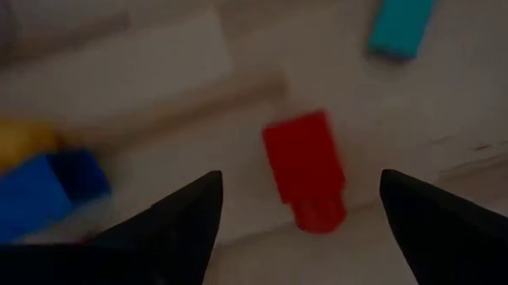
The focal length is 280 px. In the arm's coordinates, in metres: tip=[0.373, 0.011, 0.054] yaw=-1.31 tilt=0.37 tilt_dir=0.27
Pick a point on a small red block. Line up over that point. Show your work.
Small red block: at (302, 172)
Going straight down, the gripper lands at: (301, 174)
Error right in the picture ~ 0.000 m
Error up in the picture ~ 0.001 m
Picture right, in the arm's axes = (cos(yaw), sin(yaw)) = (cos(-1.31), sin(-1.31)) = (0.258, -0.966)
Picture up, in the arm's axes = (-sin(yaw), cos(yaw)) = (0.966, 0.258)
Move = error right * picture right + error up * picture up = 0.000 * (0.258, -0.966) + 0.001 * (0.966, 0.258) = (0.001, 0.000) m
Goal = tip + move = (0.373, 0.011) + (0.001, 0.000) = (0.374, 0.011) m
Length of the move = sqrt(0.001**2 + 0.000**2) = 0.001 m
Lined up to begin with (within 0.02 m)? 0.001 < 0.02, so yes
